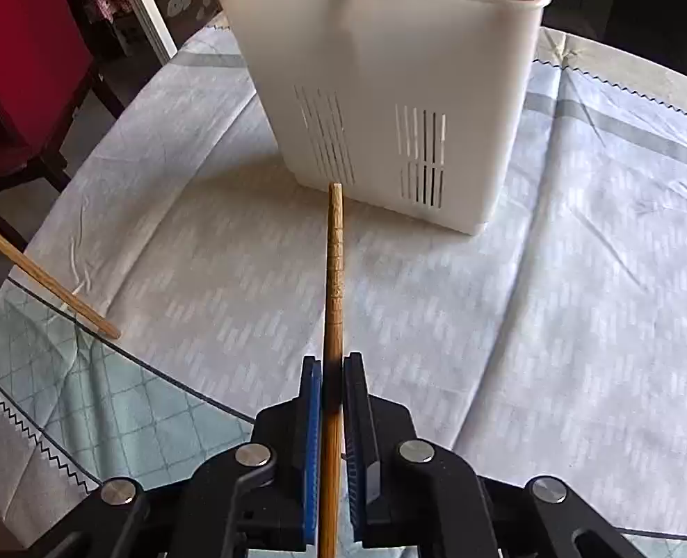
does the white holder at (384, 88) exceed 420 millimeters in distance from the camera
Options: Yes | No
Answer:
No
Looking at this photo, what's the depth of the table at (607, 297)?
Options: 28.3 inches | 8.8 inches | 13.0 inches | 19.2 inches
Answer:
8.8 inches
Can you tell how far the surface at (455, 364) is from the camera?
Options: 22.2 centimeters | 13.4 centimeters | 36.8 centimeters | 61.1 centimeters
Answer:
22.2 centimeters
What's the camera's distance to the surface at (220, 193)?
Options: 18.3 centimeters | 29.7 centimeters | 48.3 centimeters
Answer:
29.7 centimeters
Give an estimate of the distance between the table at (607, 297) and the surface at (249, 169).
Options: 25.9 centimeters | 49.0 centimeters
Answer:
25.9 centimeters
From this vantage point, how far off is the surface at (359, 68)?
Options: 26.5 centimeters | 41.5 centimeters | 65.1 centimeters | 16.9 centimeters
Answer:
16.9 centimeters
